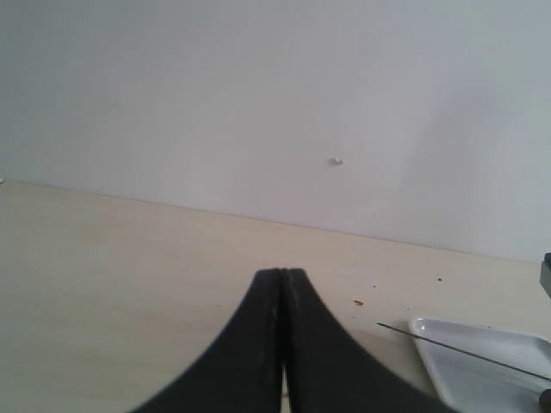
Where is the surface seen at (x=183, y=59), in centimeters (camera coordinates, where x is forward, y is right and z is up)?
(60.6, -12.8, 18.1)

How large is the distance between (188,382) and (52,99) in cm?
65.8

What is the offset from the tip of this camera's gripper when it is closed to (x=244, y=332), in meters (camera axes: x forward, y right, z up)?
(-0.036, -0.007, 0.003)

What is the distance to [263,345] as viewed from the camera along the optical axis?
78 mm

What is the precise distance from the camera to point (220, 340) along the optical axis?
8.1 cm

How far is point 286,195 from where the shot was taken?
70.3 centimetres

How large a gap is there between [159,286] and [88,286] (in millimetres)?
76

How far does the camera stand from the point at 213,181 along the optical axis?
0.689 meters

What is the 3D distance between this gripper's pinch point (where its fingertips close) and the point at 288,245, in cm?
53.7

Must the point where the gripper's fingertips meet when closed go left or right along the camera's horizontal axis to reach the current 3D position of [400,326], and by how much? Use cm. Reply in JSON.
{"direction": "right", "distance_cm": 15.0}

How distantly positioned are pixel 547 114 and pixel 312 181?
0.370 metres

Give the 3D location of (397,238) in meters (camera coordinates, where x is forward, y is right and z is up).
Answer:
(0.744, 0.216, -0.091)

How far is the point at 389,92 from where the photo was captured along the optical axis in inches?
24.94

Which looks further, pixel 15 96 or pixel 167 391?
pixel 15 96

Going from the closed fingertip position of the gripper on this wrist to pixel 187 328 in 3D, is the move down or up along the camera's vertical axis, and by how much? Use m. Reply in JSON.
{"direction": "down", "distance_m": 0.114}

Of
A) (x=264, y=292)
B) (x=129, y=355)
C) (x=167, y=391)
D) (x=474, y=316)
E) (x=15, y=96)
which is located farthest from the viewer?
(x=15, y=96)

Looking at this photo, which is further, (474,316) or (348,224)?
(348,224)

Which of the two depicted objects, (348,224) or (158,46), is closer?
(158,46)

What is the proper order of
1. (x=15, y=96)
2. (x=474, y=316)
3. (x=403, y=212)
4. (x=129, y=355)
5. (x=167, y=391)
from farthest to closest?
(x=403, y=212), (x=15, y=96), (x=474, y=316), (x=129, y=355), (x=167, y=391)

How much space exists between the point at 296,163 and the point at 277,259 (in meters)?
0.162

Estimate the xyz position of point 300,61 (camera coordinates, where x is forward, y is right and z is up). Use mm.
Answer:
(610, 38, 180)

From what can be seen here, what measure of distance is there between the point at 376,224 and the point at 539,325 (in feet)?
0.877

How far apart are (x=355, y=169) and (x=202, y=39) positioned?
30.6cm

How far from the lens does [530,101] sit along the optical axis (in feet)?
2.117

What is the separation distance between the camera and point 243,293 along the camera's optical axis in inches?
20.16

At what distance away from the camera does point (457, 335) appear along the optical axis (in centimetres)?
51.2

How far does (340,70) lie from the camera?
2.025 ft
